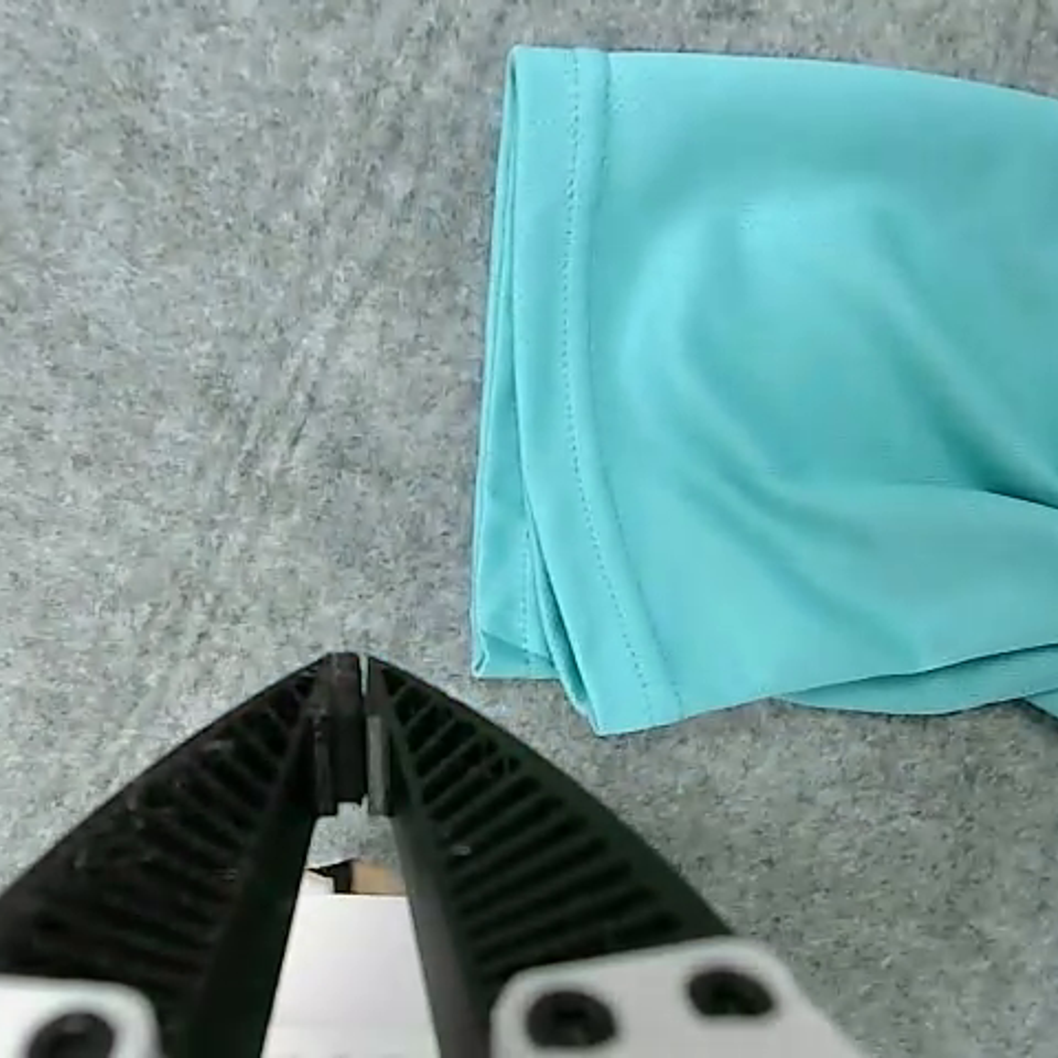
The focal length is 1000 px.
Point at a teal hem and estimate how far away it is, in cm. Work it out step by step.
Pixel: (556, 532)
Endpoints: (508, 81), (580, 707)
Size in the image = √((580 - 508)² + (707 - 81)²) = 630 px
Real size ≈ 13.9 cm
Depth = focal length · real size / size in the image = 1000 · 13.9 / 630 = 22.1 cm
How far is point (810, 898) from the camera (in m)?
0.26
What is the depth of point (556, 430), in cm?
22.7
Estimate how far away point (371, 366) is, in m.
0.23
